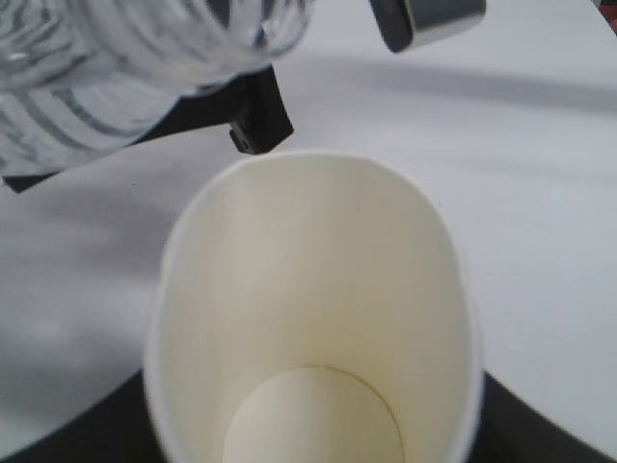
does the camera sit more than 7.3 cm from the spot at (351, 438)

Yes

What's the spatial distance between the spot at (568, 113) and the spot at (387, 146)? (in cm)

14.2 cm

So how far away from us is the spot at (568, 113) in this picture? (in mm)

343 mm

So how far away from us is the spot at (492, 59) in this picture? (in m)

0.420 m

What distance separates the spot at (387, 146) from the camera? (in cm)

31.1 cm

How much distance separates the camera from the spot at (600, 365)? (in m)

0.189 m

